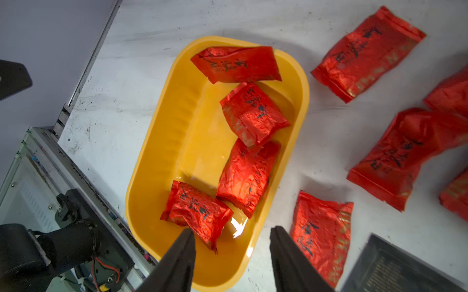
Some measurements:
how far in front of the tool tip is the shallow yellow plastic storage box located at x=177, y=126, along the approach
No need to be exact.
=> 0.16 metres.
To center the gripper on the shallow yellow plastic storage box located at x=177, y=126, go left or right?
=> It's left for the shallow yellow plastic storage box located at x=177, y=126.
